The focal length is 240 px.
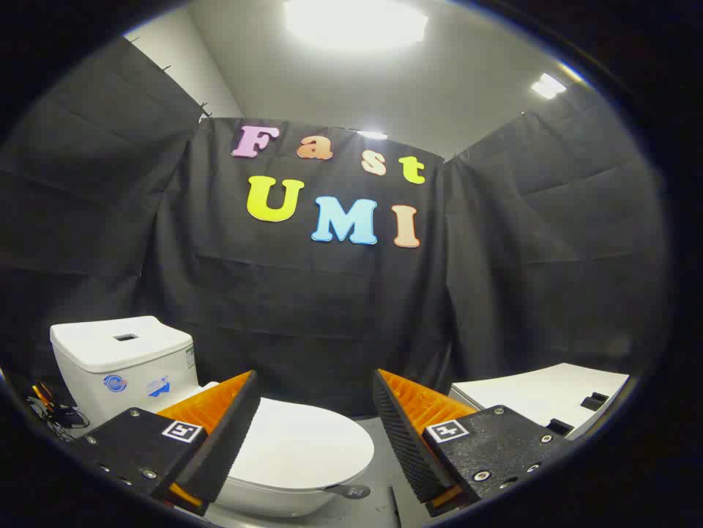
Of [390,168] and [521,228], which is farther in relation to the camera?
[390,168]

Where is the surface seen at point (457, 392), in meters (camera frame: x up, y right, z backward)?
(-0.301, 0.232, -0.400)

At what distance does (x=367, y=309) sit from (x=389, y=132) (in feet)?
8.204

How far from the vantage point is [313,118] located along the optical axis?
8.135 ft

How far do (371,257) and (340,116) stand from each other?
2.296m

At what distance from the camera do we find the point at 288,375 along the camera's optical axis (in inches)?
40.97

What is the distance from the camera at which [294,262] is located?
121.5cm

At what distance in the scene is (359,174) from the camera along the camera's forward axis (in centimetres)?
145.8

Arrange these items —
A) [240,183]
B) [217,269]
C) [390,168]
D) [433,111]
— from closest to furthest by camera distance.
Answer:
[217,269]
[240,183]
[390,168]
[433,111]

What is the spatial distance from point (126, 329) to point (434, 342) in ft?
4.403

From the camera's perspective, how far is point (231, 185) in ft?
3.831

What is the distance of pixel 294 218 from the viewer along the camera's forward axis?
1.280 metres

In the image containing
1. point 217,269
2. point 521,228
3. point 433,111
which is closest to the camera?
point 521,228

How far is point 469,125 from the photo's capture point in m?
2.104

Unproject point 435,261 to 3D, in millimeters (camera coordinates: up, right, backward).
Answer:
(20, 491, -1345)

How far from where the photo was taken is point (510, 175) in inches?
39.95

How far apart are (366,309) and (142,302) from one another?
3.906ft

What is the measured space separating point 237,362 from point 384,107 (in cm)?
303.0

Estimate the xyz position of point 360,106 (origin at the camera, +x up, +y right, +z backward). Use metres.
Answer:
(2.089, 0.174, -2.221)

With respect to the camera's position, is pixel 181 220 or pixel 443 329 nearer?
pixel 181 220

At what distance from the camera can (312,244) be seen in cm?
126.6

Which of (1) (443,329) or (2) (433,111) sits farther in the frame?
(2) (433,111)

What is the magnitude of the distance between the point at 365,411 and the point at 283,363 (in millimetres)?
556
